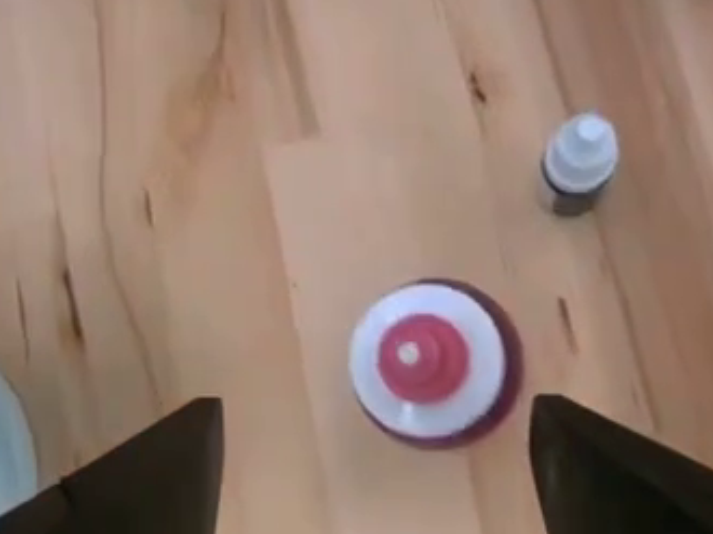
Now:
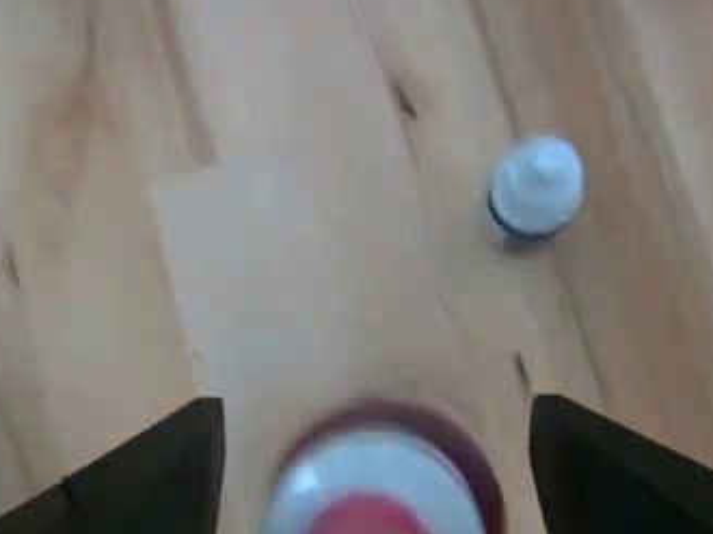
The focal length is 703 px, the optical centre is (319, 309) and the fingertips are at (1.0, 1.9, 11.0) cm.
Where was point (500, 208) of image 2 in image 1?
[550, 174]
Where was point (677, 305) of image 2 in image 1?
[698, 265]
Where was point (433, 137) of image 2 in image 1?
[500, 120]
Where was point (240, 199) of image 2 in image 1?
[337, 165]
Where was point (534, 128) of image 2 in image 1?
[583, 110]
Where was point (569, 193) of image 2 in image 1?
[604, 158]
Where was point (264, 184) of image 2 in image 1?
[356, 153]
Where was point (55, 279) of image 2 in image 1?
[183, 224]
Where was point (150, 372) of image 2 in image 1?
[256, 300]
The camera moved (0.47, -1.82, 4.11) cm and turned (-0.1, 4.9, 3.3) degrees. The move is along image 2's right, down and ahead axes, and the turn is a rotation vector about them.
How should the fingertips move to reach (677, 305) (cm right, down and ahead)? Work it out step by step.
In image 1: (698, 265)
Lens distortion: small
With the camera's turn undone = (698, 265) rotated by (0.1, -4.9, -3.3) degrees = (621, 246)
Disparity in y = 246 - 305 = -59 px
Pixels from centre = 246 - 309 = -63 px
Depth = (focal length * move down - pixels from centre * move ahead) / disparity = (703 * (-1.82) - (-63) * 4.11) / (-59) = (-1279.46 - (-258.93)) / (-59) = -1020.53 / (-59) = 17.3 cm
Right of the camera = (x - centre x) * depth / focal length = (677 - 319) * 17.3 / 703 = 8.8 cm
Down from the camera = (y - centre y) * depth / focal length = (305 - 309) * 17.3 / 703 = -0.1 cm
From the fingertips = (right, down, depth) - fingertips = (8.8, -0.1, 17.3) - (1.0, 1.9, 11.0) = (7.8, -2.0, 6.3) cm
Between the fingers? no
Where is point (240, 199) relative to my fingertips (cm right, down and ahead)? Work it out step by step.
In image 1: (337, 165)
Lens distortion: small
With the camera's turn undone = (337, 165) rotated by (0.1, -4.9, -3.3) degrees = (268, 164)
Disparity in y = 164 - 199 = -35 px
Pixels from centre = 164 - 309 = -145 px
Depth = (focal length * move down - pixels from centre * move ahead) / disparity = (703 * (-1.82) - (-145) * 4.11) / (-35) = (-1279.46 - (-595.95)) / (-35) = -683.51 / (-35) = 19.5 cm
Right of the camera = (x - centre x) * depth / focal length = (240 - 319) * 19.5 / 703 = -2.2 cm
Down from the camera = (y - centre y) * depth / focal length = (199 - 309) * 19.5 / 703 = -3.1 cm
From the fingertips = (right, down, depth) - fingertips = (-2.2, -3.1, 19.5) - (1.0, 1.9, 11.0) = (-3.2, -5.0, 8.5) cm
Between the fingers? no
